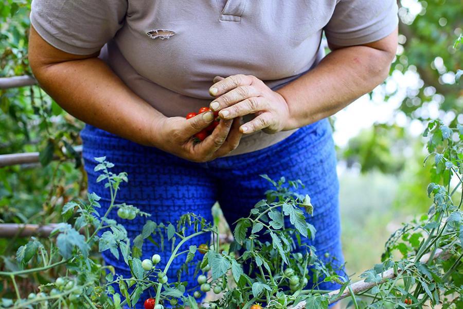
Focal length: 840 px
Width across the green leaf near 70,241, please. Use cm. ~4.1 cm
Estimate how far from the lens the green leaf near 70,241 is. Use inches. ~49.7 in
